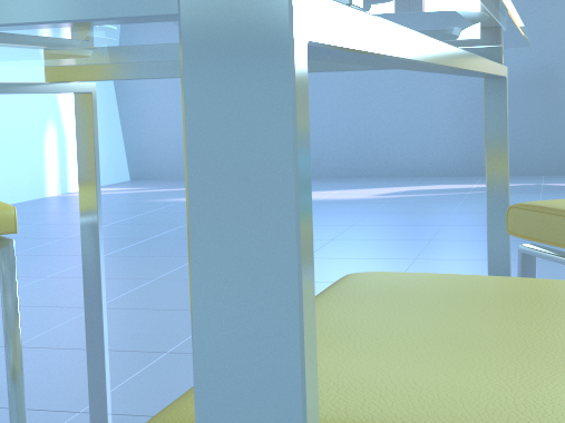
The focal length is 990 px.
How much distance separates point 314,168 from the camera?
6128mm

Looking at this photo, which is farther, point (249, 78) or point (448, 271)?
point (448, 271)

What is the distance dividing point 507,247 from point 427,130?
4.59 meters

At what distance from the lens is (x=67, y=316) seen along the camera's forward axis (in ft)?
8.01

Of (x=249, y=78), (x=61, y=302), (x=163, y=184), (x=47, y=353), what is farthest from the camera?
(x=163, y=184)

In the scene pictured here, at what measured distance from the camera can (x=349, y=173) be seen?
19.9 feet

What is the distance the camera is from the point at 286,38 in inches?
10.1

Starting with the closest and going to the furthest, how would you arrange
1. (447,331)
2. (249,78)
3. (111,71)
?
(249,78) → (447,331) → (111,71)

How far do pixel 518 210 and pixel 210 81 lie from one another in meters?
1.00

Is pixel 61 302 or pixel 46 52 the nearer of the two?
pixel 46 52

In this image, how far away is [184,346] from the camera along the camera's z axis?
2.11 metres

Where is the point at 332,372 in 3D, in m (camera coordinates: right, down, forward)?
(0.03, 0.08, 0.51)

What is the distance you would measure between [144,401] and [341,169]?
4.43 metres

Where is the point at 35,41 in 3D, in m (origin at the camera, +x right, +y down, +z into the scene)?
(-0.22, -0.15, 0.86)

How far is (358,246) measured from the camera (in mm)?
3373

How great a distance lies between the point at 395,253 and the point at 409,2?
2.64 metres

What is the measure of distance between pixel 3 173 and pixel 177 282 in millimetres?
2600

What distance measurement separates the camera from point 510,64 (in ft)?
18.8

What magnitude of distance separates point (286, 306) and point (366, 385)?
23 centimetres

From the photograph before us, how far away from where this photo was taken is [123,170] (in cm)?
639

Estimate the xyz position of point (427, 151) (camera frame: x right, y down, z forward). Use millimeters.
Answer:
(872, -360, 5929)

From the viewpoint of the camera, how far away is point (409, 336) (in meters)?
0.59

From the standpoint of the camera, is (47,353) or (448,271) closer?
(47,353)
